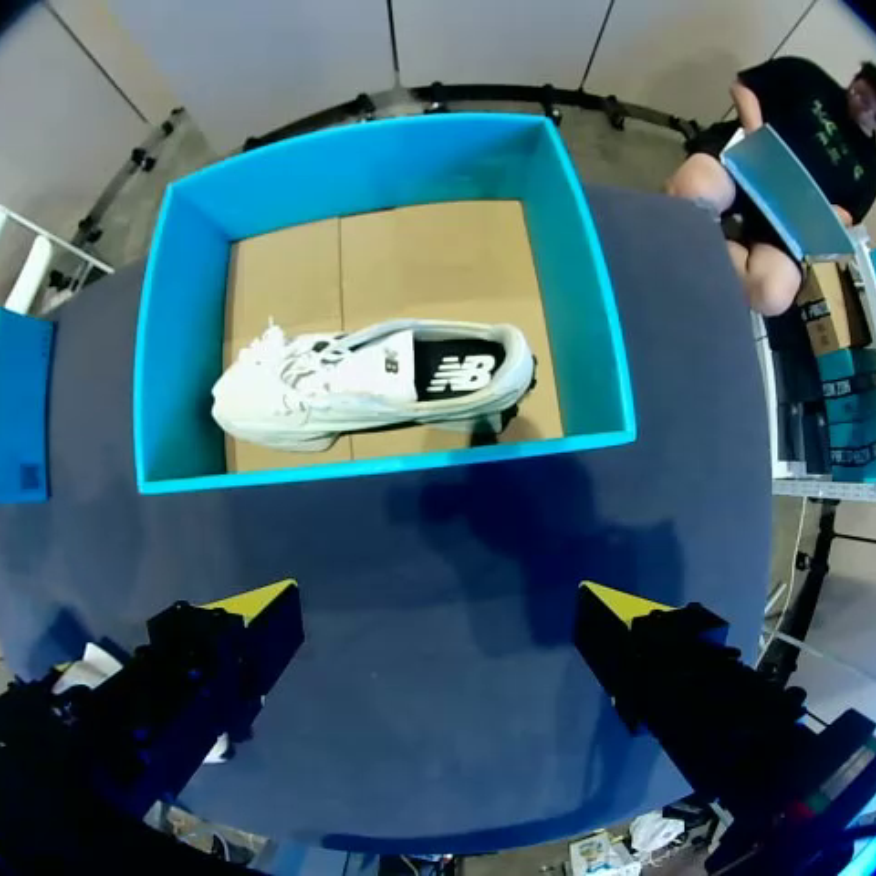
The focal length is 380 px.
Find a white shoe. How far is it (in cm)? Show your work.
Location: (294, 393)
Endpoints: (370, 327), (374, 427)
Span in pixels = sqrt((374 - 370)^2 + (427 - 327)^2) = 100 px
True span ≈ 7.6 cm
Depth = focal length * true span / span in pixels = 380 * 7.6 / 100 = 28.9 cm
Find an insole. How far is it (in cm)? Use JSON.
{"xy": [453, 369], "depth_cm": 32.7}
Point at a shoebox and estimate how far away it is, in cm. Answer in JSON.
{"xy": [354, 174], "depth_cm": 30.6}
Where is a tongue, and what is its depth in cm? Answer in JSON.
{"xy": [380, 369], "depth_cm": 26.9}
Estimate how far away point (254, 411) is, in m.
0.301
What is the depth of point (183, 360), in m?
0.299
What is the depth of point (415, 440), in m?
0.377
